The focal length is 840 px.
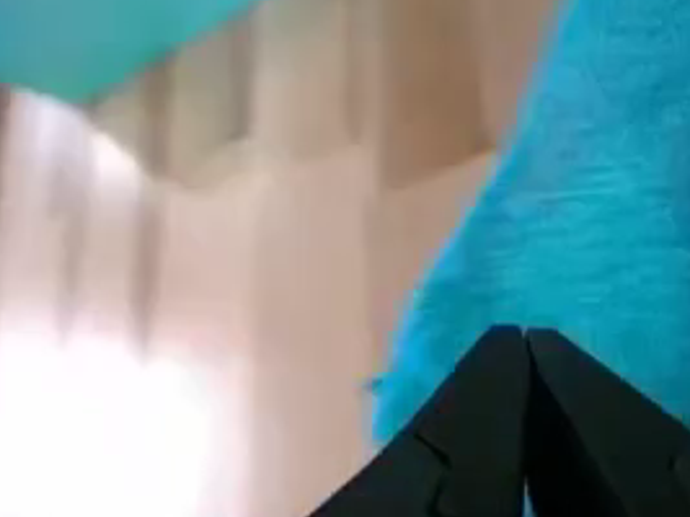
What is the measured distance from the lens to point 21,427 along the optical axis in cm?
33.0

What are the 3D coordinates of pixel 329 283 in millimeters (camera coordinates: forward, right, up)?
(256, -4, -7)

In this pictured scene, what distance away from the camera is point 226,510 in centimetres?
25.5

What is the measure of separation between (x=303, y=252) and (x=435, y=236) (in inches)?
1.96

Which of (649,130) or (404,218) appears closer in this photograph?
(649,130)

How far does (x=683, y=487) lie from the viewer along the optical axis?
2.48 inches

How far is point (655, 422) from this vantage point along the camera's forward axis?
0.076 metres

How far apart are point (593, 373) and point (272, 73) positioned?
0.237 meters

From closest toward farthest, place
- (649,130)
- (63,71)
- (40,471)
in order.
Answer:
(649,130) < (40,471) < (63,71)

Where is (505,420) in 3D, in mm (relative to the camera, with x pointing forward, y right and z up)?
(78, 15, -15)

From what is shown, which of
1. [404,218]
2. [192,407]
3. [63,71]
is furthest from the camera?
[63,71]

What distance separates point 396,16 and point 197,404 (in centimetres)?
14.1

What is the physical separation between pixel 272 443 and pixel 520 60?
0.132 m

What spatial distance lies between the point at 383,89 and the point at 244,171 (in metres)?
0.061

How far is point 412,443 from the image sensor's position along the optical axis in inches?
2.89

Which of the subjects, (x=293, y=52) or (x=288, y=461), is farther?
(x=293, y=52)

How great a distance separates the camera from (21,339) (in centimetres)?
34.8

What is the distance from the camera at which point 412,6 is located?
272mm

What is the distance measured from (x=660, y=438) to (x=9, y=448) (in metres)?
0.304

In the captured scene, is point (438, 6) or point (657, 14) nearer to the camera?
point (657, 14)

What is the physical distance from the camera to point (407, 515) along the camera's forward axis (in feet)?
0.202

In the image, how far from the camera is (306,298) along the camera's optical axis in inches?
10.25

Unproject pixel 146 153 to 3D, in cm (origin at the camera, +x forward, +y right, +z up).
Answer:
(34.0, -7.6, 4.1)
